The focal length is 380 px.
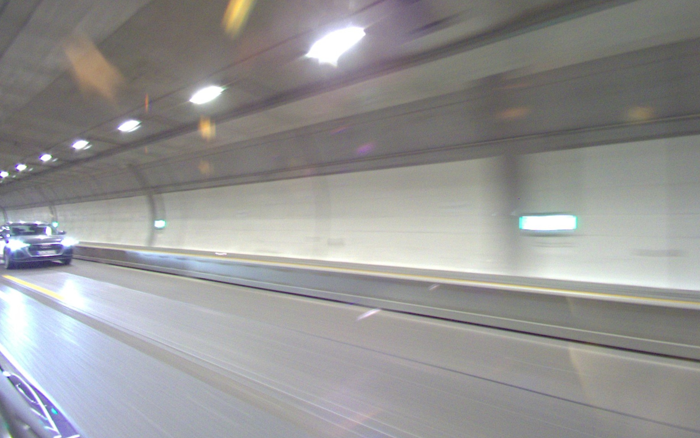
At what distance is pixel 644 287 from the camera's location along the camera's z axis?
772 centimetres

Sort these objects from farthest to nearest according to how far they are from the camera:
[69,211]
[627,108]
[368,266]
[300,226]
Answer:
[69,211]
[300,226]
[368,266]
[627,108]

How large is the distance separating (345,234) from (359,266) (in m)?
1.63

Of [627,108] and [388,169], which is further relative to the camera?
[388,169]

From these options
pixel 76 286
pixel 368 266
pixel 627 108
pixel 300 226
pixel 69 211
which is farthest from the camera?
pixel 69 211

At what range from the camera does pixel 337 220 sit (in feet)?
43.6

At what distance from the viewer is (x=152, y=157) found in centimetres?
1881

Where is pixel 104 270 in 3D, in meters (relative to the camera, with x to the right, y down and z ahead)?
(-7.89, 1.59, 12.04)

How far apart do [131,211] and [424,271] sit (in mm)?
20931

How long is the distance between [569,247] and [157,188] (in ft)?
65.3

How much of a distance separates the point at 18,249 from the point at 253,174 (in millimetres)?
8805

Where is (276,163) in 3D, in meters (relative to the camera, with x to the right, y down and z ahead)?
(-2.82, -2.07, 14.52)

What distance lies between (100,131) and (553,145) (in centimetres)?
1585

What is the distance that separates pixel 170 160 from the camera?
18.5 meters

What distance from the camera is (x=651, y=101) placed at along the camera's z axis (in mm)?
7632

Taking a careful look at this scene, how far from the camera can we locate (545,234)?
9260 millimetres

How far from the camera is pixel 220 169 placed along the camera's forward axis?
16774mm

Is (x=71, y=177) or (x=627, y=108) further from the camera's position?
(x=71, y=177)

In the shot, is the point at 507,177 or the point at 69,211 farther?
the point at 69,211

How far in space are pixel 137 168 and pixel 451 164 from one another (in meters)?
17.9

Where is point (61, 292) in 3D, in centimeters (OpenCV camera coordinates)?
(-623, 155, 809)

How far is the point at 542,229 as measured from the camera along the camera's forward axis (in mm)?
9291

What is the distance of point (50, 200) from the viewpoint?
32.9 meters
